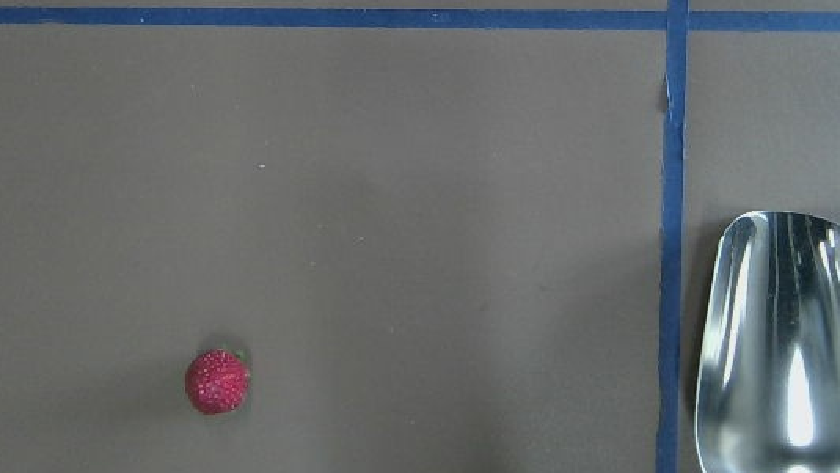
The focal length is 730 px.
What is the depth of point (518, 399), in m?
0.371
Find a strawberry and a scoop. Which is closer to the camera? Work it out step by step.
Strawberry: pixel (219, 374), depth ≈ 37.1 cm
Scoop: pixel (809, 393), depth ≈ 33.2 cm
Comparison: 33.2 < 37.1
Closer to the camera: scoop
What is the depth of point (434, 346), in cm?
37.8
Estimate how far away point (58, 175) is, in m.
0.409
